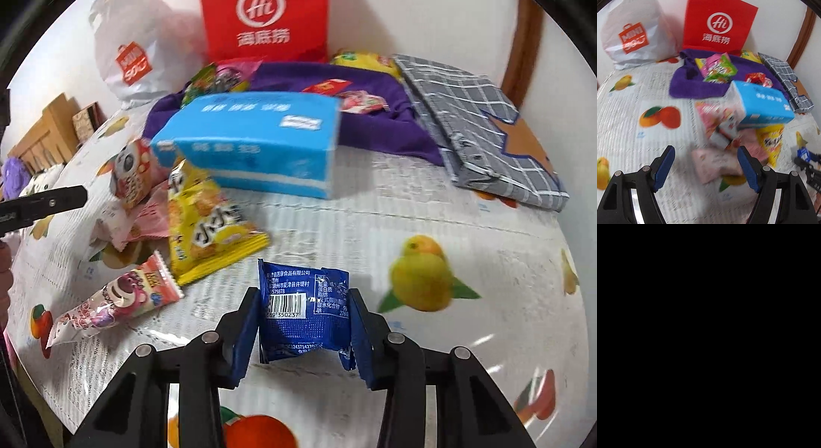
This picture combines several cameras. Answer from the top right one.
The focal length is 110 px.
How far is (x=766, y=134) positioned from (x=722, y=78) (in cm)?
14.1

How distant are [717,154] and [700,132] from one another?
0.170ft

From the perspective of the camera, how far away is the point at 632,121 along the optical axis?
16.4 cm

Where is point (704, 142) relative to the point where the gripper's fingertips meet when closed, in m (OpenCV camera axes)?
(-0.003, 0.007, 0.045)

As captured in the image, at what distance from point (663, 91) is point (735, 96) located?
0.16 metres

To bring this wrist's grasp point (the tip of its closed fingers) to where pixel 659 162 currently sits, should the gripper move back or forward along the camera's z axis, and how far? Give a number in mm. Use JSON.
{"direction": "back", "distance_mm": 54}

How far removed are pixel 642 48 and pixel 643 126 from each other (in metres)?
0.25

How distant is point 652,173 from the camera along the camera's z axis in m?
0.06

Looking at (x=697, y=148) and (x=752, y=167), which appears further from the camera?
(x=697, y=148)

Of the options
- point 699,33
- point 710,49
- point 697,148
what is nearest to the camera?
point 697,148

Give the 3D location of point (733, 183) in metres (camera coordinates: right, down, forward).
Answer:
(0.039, 0.109, 0.134)

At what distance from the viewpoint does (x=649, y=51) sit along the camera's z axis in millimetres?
254

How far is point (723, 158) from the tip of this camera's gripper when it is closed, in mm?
39

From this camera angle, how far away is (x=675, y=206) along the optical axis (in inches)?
3.82

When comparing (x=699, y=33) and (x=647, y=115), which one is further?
(x=699, y=33)

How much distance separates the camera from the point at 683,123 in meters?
0.19

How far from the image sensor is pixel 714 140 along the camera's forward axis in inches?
5.57

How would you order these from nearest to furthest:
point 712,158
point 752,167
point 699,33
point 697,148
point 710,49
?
point 752,167 < point 712,158 < point 697,148 < point 699,33 < point 710,49

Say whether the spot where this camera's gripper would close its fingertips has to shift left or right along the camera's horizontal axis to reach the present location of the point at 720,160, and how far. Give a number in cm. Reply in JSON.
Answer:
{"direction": "right", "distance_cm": 2.1}

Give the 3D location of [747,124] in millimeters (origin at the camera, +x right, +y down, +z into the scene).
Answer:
(71, 22, 183)

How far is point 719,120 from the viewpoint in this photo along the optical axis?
0.15 m

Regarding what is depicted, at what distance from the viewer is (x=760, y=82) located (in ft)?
0.94

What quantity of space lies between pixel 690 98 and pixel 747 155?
0.558ft

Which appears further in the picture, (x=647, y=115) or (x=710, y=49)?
(x=710, y=49)

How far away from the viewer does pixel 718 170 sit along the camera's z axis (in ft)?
0.43

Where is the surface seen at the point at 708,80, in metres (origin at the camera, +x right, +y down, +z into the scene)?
(-0.001, -0.070, 0.226)

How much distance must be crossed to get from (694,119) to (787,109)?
20.5 centimetres
